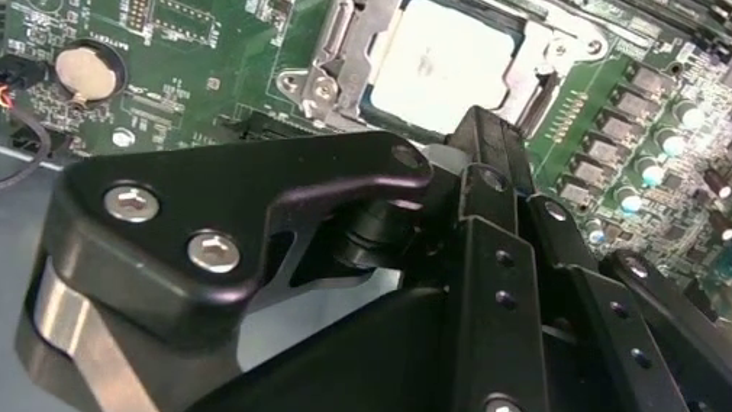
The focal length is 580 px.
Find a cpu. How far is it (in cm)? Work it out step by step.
Pixel: (439, 67)
Opposite edges: (416, 123), (466, 16)
Size in pixels = sqrt((466 - 416)^2 + (123 - 16)^2) = 118 px
Actual size ≈ 4.3 cm
Distance = focal length * actual size / size in pixels = 580 * 4.3 / 118 = 21.1 cm
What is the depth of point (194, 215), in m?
0.073
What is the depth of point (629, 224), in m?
0.247
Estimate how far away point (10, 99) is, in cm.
19.3
